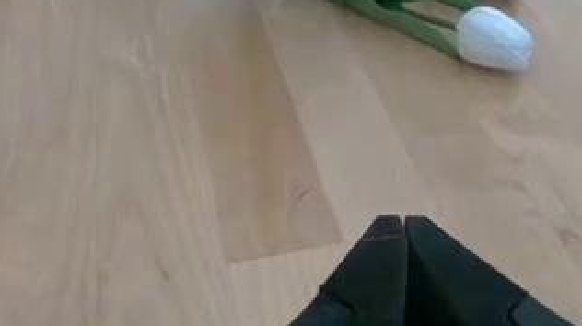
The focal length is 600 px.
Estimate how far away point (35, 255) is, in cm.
22.1
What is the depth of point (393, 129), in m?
0.301
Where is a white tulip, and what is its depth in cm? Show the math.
Pixel: (496, 41)
Edge pixels: (458, 29), (533, 48)
Span in pixels = sqrt((533 - 458)**2 + (48 - 29)**2) = 77 px
Actual span ~ 4.4 cm
Depth = focal length * actual span / span in pixels = 600 * 4.4 / 77 = 34.3 cm
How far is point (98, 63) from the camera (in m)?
0.310
